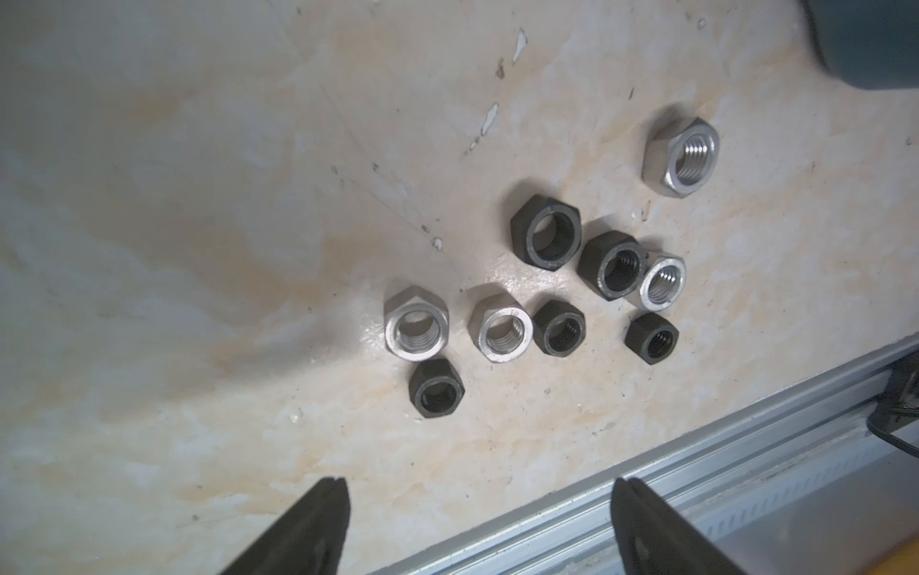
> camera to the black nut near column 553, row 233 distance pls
12.4 cm.
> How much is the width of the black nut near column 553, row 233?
2.8 cm.
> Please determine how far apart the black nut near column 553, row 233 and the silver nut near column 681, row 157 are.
5.9 cm.
